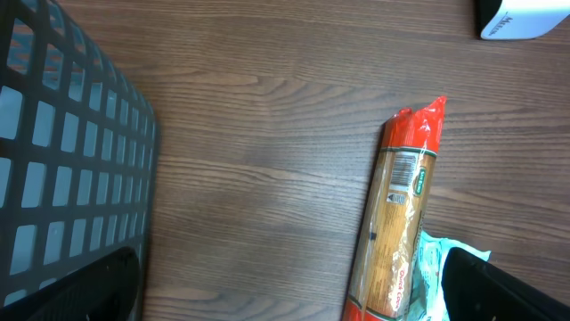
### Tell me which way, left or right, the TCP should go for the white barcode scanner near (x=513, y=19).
right

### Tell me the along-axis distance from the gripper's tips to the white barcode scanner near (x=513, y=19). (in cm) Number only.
32.5

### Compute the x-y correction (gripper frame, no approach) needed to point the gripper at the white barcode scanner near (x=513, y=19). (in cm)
28.1 to the right / 7.4 up

